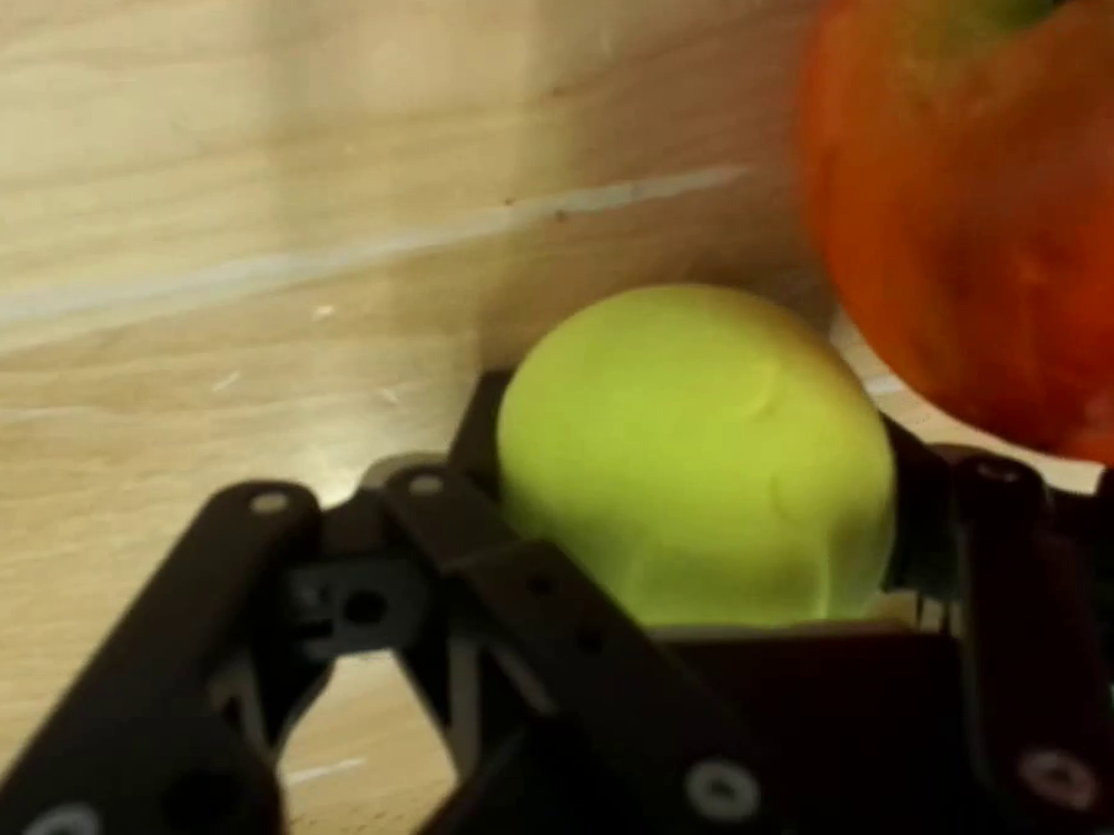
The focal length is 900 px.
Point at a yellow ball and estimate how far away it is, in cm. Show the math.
Pixel: (697, 451)
Edges: (501, 456), (890, 456)
Apparent span = 890 - 501 = 389 px
Physical span ≈ 5.4 cm
Distance from the camera = focal length × physical span / apparent span = 900 × 5.4 / 389 = 12.5 cm
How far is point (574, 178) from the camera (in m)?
0.141
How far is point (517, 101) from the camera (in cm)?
13.5
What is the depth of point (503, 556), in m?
0.097
